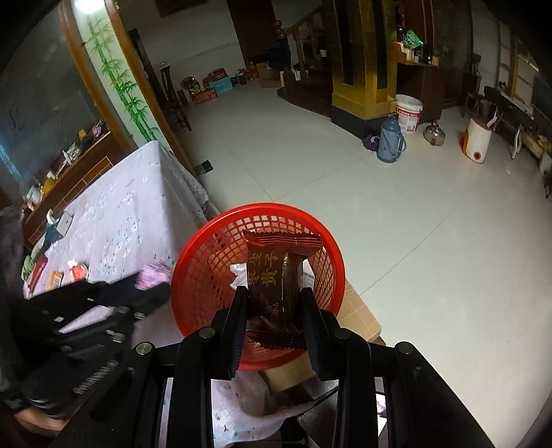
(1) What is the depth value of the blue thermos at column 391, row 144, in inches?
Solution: approximately 49.4 inches
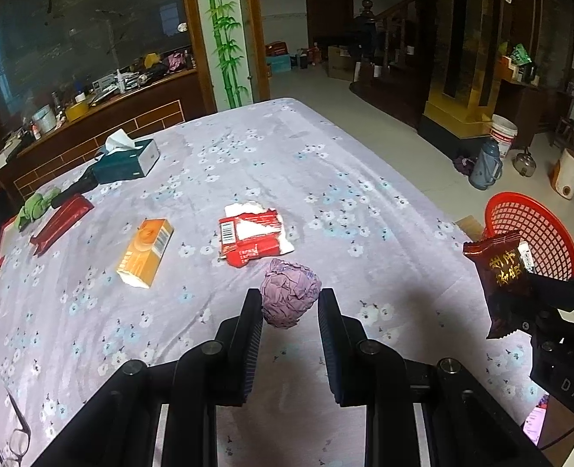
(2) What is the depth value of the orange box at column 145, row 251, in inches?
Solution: approximately 12.9 inches
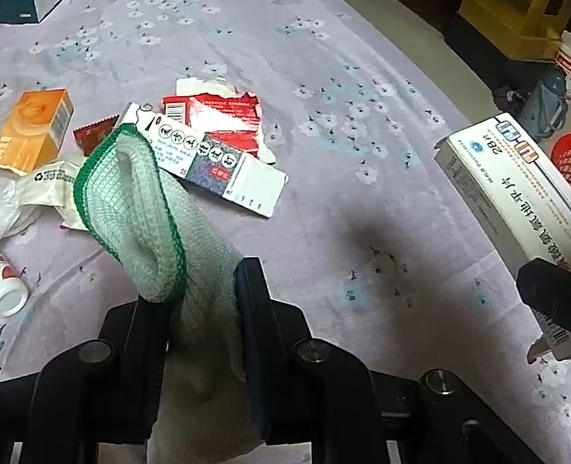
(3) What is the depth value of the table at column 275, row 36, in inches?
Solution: approximately 18.5 inches
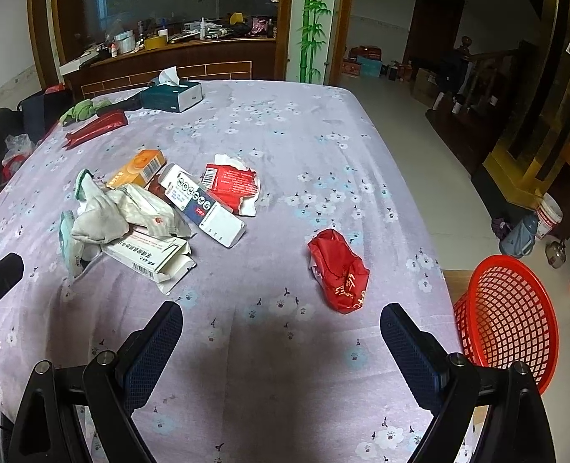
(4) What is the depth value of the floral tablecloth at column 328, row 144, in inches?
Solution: approximately 17.5 inches
